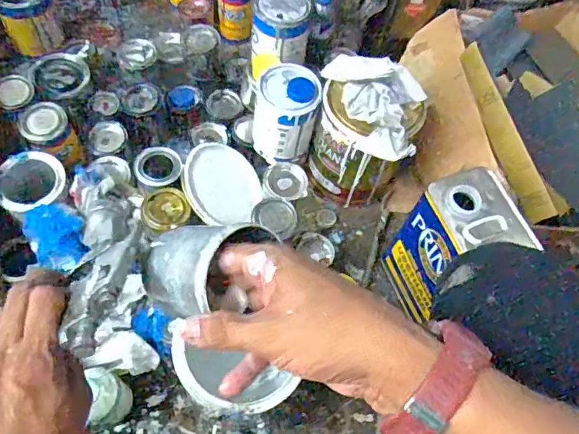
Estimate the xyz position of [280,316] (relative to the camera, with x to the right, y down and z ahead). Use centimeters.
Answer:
(-0.5, 5.7, 29.2)

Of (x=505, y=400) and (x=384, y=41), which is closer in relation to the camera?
(x=505, y=400)

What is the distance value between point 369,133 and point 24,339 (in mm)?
560

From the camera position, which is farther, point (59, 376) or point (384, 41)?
point (384, 41)

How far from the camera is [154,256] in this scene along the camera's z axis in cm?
38.2

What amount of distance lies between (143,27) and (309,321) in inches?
38.23

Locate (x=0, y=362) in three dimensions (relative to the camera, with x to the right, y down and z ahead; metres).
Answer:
(-0.193, 0.098, 0.336)

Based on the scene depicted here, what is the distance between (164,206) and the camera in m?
0.763

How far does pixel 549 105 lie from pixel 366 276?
0.477 metres

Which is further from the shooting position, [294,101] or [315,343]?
[294,101]

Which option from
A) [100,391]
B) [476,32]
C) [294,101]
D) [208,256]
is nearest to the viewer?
[208,256]

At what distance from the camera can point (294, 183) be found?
865 millimetres

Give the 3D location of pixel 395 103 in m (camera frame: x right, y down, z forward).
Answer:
(0.159, -0.169, 0.763)

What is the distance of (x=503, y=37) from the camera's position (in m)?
0.996

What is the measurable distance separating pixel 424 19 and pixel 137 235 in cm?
75.5

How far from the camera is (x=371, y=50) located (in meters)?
1.001

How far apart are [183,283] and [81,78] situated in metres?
0.679

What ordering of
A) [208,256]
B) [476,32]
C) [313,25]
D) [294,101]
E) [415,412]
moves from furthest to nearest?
[476,32], [313,25], [294,101], [208,256], [415,412]

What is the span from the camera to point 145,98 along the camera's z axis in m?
0.901

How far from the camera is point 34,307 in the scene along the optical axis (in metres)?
0.353

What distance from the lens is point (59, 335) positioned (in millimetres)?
348

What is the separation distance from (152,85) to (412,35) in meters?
0.490

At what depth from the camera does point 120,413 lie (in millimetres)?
748
